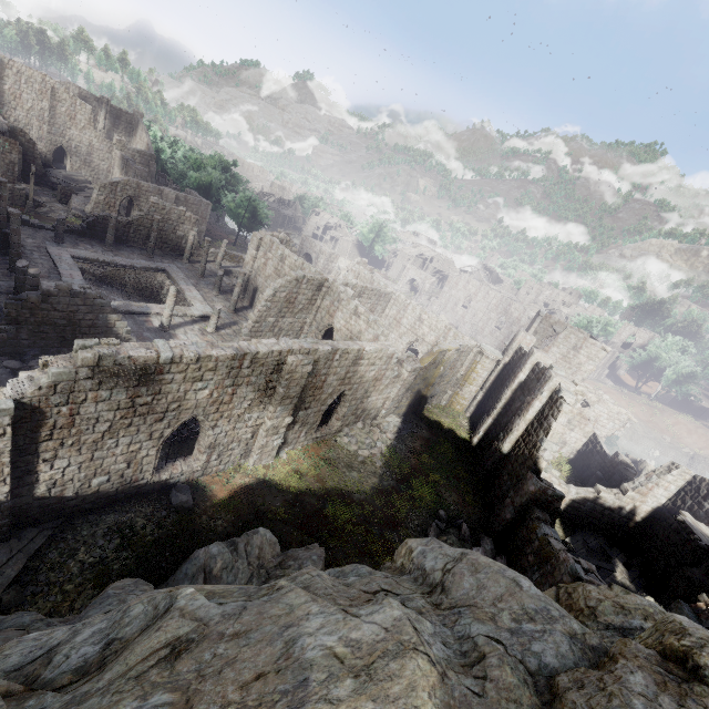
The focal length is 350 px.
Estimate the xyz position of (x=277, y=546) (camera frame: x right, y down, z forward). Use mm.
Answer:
(-2633, 6574, 12125)

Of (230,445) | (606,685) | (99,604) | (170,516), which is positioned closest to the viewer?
(606,685)

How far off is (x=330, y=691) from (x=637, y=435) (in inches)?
2582

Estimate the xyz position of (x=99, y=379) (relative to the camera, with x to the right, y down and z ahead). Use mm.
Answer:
(-7186, 701, 9977)

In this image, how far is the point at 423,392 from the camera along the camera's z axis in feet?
89.7

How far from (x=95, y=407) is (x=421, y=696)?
426 inches

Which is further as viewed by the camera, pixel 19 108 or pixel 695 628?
pixel 19 108

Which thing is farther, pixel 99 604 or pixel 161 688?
pixel 99 604

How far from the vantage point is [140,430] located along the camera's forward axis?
1195 centimetres

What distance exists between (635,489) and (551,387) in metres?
8.50

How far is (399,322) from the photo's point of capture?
114ft

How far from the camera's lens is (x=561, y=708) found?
3.78 metres

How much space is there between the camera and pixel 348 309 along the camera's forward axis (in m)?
26.4

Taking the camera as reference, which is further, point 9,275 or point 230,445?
point 9,275

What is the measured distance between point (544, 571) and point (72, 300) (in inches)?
940

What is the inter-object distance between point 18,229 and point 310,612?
29.0m

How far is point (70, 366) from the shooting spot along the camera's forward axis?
9.37 meters

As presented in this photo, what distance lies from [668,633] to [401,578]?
3534 millimetres

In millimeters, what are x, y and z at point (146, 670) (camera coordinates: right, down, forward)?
(-2130, 3243, 3635)

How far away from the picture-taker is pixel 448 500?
66.4 ft

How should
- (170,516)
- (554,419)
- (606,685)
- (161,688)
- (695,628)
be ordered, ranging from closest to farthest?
(161,688), (606,685), (695,628), (170,516), (554,419)

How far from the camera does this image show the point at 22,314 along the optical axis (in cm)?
1612

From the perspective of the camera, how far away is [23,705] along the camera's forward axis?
339cm
